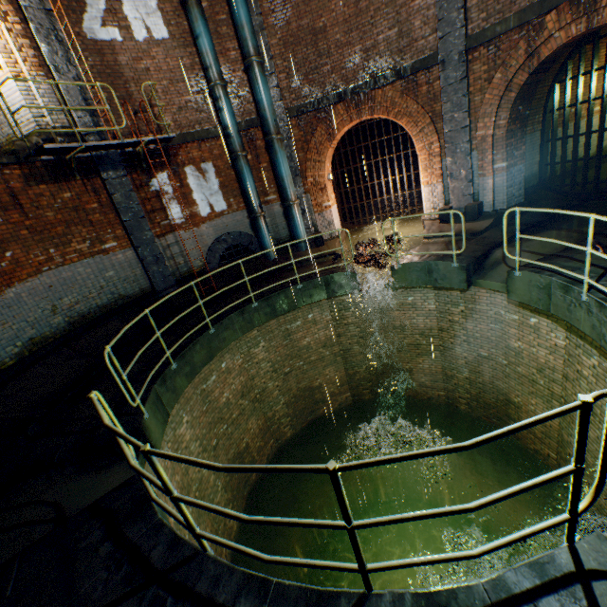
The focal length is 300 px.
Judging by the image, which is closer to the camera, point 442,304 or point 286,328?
point 442,304

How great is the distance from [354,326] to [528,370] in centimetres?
459

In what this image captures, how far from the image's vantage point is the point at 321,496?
1170 cm

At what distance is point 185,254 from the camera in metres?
10.4

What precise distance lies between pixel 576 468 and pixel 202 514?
7027 mm

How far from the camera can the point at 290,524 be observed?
1967 mm

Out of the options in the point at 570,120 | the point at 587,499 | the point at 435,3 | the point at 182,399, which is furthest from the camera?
the point at 570,120

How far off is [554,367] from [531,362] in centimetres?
52

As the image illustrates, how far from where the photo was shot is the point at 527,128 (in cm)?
967

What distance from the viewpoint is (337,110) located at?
10.0 meters

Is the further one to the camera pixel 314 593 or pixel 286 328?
pixel 286 328

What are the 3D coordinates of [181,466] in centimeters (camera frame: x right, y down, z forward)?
(-252, 336, 627)

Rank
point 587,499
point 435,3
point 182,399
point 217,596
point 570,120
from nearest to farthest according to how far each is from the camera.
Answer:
1. point 587,499
2. point 217,596
3. point 182,399
4. point 435,3
5. point 570,120

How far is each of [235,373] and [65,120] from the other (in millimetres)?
7837

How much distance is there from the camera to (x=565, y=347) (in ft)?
19.4

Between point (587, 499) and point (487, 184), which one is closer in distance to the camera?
point (587, 499)

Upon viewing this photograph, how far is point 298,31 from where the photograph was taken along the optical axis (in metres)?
9.45

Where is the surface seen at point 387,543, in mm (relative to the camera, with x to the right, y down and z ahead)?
(3304, 9463, 11945)

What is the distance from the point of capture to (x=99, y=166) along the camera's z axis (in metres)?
8.27

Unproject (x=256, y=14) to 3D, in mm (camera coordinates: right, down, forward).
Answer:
(-1416, -8713, 9156)

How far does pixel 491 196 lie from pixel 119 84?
444 inches

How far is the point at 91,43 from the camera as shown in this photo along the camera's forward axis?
8.09 m

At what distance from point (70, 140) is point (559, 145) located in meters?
15.3
